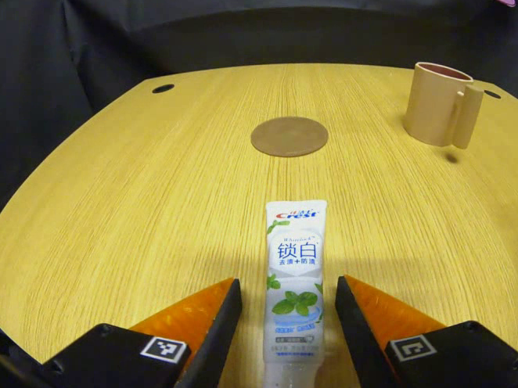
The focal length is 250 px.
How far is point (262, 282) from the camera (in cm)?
15.6
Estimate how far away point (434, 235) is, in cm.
17.5
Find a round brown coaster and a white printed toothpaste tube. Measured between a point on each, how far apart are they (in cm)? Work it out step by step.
Round brown coaster: at (289, 136), depth ≈ 28.9 cm
White printed toothpaste tube: at (299, 338), depth ≈ 11.3 cm
Gap in the image plane ≈ 16.0 cm
Depth gap = 28.9 - 11.3 = 17.6 cm
Distance = √(gap in the image plane² + depth gap²) = √(16.0² + 17.6²) = 23.8 cm
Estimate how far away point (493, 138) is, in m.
0.284
